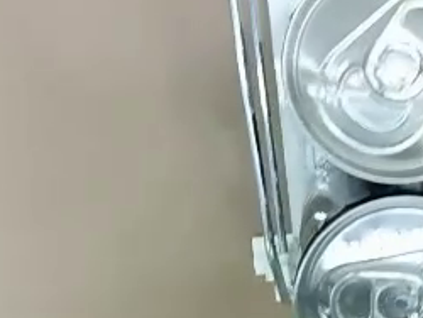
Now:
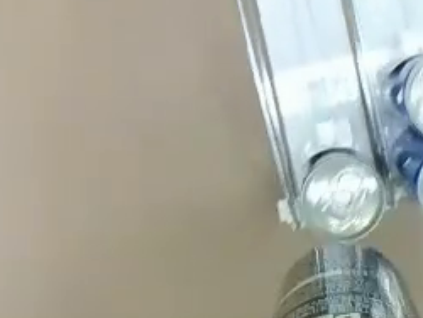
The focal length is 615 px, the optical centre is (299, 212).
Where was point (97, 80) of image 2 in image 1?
out of view
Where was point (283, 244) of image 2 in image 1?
[254, 314]
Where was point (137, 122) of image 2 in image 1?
[17, 70]
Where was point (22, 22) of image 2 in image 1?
out of view
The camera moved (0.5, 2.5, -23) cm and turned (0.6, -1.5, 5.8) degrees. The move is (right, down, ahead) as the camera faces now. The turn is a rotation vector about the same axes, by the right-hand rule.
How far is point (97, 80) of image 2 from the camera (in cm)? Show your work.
Same point in image 1: out of view, so can't triangulate
Depth: about 48.1 cm
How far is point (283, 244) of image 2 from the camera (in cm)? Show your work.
Same point in image 1: (254, 314)
Lens distortion: small
Corrected for the turn = (254, 314) rotated by (-0.6, 1.5, -5.8) degrees = (281, 324)
Parallax in y = 324 - 244 = 80 px
Pixels from centre = 324 - 212 = 112 px
Depth = (focal length * move down - pixels from centre * move ahead) / parallax = (615 * 2.5 - 112 * (-23)) / 80 = (1537.5 - (-2576)) / 80 = 4113.5 / 80 = 51.4 cm
